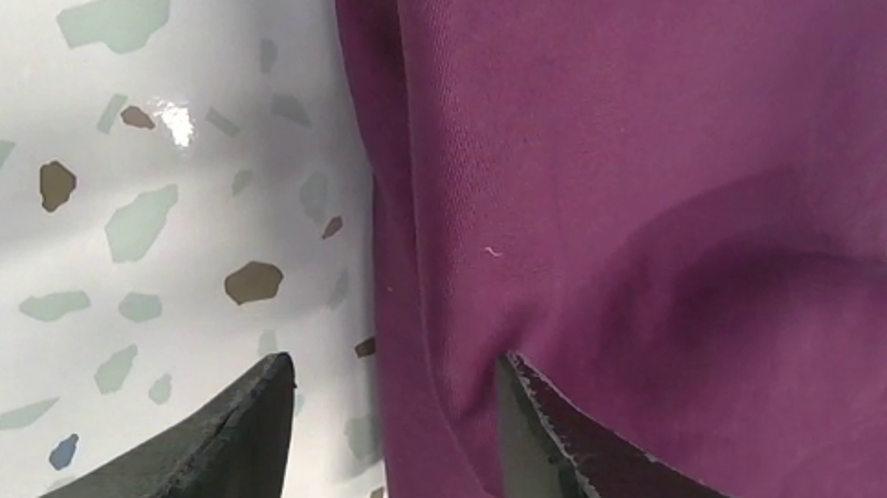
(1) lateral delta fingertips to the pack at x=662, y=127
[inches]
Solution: Roughly 3 in right for the pack at x=662, y=127.
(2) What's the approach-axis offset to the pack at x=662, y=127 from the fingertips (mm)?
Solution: About 84 mm, forward only.
